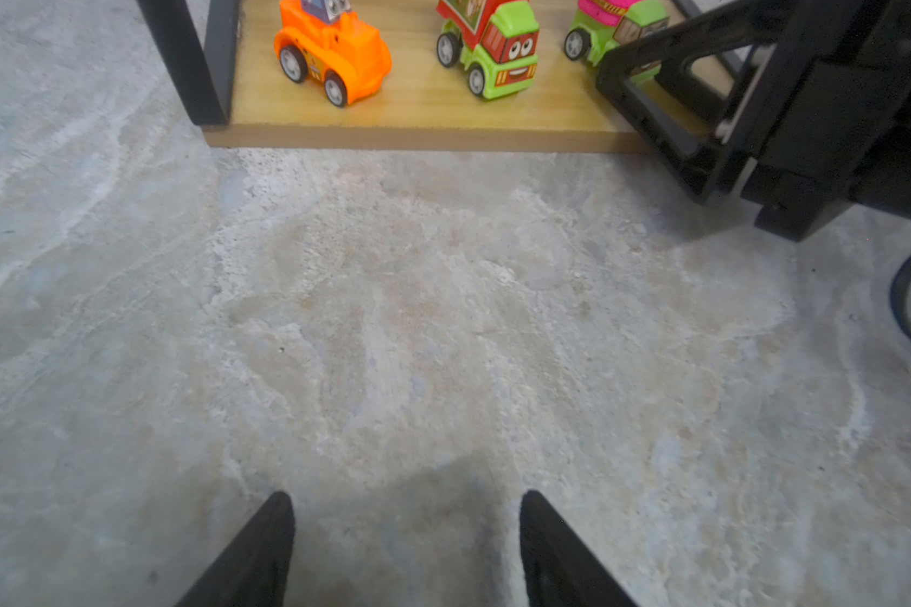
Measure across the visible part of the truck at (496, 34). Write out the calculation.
Physical size ≈ 4.4 cm
Endpoints: (441, 34), (538, 34)
Size in pixels = 538 − 441 = 97 px
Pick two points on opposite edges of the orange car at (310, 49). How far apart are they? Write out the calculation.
Physical size ≈ 3.8 cm
Endpoints: (283, 69), (357, 17)
Size in pixels = √((357 − 283)² + (69 − 17)²) = 90 px
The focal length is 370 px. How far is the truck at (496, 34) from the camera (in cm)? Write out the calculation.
Depth = focal length × physical size / size in pixels = 370 × 4.4 / 97 = 16.8 cm
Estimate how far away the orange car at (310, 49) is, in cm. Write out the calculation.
Depth = focal length × physical size / size in pixels = 370 × 3.8 / 90 = 15.6 cm
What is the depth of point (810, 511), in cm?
12.1
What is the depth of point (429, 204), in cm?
15.4
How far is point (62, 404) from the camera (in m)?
0.105
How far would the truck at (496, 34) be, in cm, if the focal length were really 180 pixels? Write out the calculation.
Depth = focal length × physical size / size in pixels = 180 × 4.4 / 97 = 8.2 cm
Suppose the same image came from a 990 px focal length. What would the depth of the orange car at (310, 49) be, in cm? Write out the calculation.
Depth = focal length × physical size / size in pixels = 990 × 3.8 / 90 = 41.8 cm
